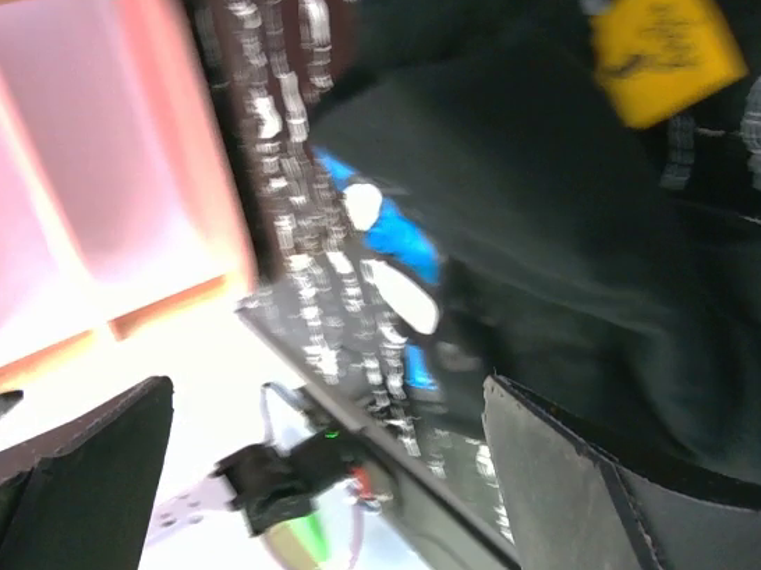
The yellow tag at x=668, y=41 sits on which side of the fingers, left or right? Right.
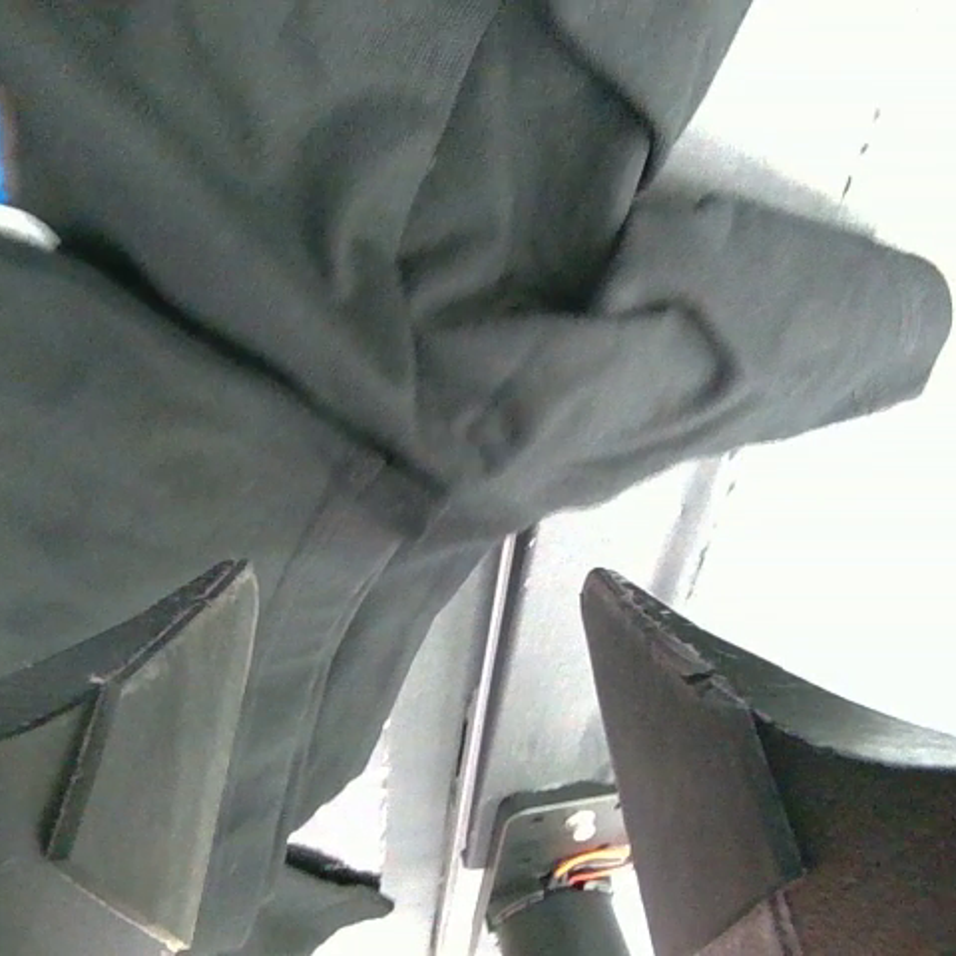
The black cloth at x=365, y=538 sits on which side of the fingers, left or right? Left.
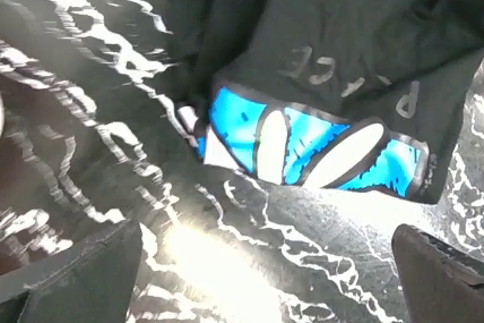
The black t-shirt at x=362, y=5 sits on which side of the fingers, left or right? Right.
